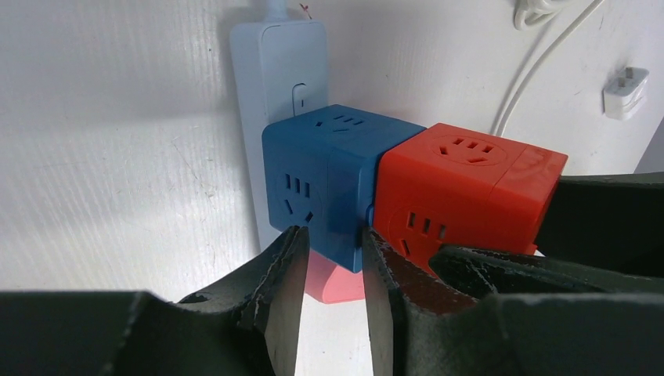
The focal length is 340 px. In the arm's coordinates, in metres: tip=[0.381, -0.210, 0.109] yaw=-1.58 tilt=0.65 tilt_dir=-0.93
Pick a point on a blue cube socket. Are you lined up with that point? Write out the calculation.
Blue cube socket: at (329, 180)
Going straight down, the gripper lands at: (308, 206)
Offset right in the image: about 0.006 m
Offset up in the image: about 0.016 m
Image right, in the arm's axes = (cos(yaw), sin(yaw)) = (cos(-1.58), sin(-1.58)) = (-0.009, -1.000)
Image up, in the arm's axes = (-sin(yaw), cos(yaw)) = (1.000, -0.009)
Move = offset right * image right + offset up * image up = 0.006 * (-0.009, -1.000) + 0.016 * (1.000, -0.009) = (0.016, -0.006) m
Goal = tip + move = (0.381, -0.210) + (0.016, -0.006) = (0.397, -0.216) m
Distance to move = sqrt(0.016^2 + (-0.006)^2) = 0.017 m
Lined up (within 0.02 m)? 0.017 < 0.02, so yes
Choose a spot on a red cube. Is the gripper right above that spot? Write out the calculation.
Red cube: at (462, 180)
Going straight down, the gripper lands at: (308, 206)
Offset right in the image: about 0.036 m
Offset up in the image: about 0.029 m
Image right, in the arm's axes = (cos(yaw), sin(yaw)) = (cos(-1.58), sin(-1.58)) = (-0.009, -1.000)
Image up, in the arm's axes = (-sin(yaw), cos(yaw)) = (1.000, -0.009)
Move = offset right * image right + offset up * image up = 0.036 * (-0.009, -1.000) + 0.029 * (1.000, -0.009) = (0.029, -0.036) m
Goal = tip + move = (0.381, -0.210) + (0.029, -0.036) = (0.410, -0.246) m
Distance to move = sqrt(0.029^2 + (-0.036)^2) = 0.046 m
Lined up (within 0.02 m)? 0.046 >= 0.02, so no
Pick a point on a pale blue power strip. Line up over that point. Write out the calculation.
Pale blue power strip: at (278, 70)
Going straight down, the gripper lands at: (308, 206)
Offset right in the image: about 0.008 m (as if seen from straight overhead; perspective puts the point's pixel left of the landing spot)
Offset up in the image: about 0.055 m
Image right, in the arm's axes = (cos(yaw), sin(yaw)) = (cos(-1.58), sin(-1.58)) = (-0.009, -1.000)
Image up, in the arm's axes = (-sin(yaw), cos(yaw)) = (1.000, -0.009)
Move = offset right * image right + offset up * image up = 0.008 * (-0.009, -1.000) + 0.055 * (1.000, -0.009) = (0.055, -0.008) m
Goal = tip + move = (0.381, -0.210) + (0.055, -0.008) = (0.436, -0.218) m
Distance to move = sqrt(0.055^2 + (-0.008)^2) = 0.056 m
Already lined up (within 0.02 m)? 0.056 >= 0.02, so no
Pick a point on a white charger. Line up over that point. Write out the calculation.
White charger: at (625, 90)
Going straight down, the gripper lands at: (308, 206)
Offset right in the image: about 0.426 m
Offset up in the image: about -0.003 m
Image right, in the arm's axes = (cos(yaw), sin(yaw)) = (cos(-1.58), sin(-1.58)) = (-0.009, -1.000)
Image up, in the arm's axes = (-sin(yaw), cos(yaw)) = (1.000, -0.009)
Move = offset right * image right + offset up * image up = 0.426 * (-0.009, -1.000) + (-0.003) * (1.000, -0.009) = (-0.007, -0.426) m
Goal = tip + move = (0.381, -0.210) + (-0.007, -0.426) = (0.374, -0.636) m
Distance to move = sqrt((-0.007)^2 + (-0.426)^2) = 0.426 m
Already lined up (within 0.02 m)? 0.426 >= 0.02, so no
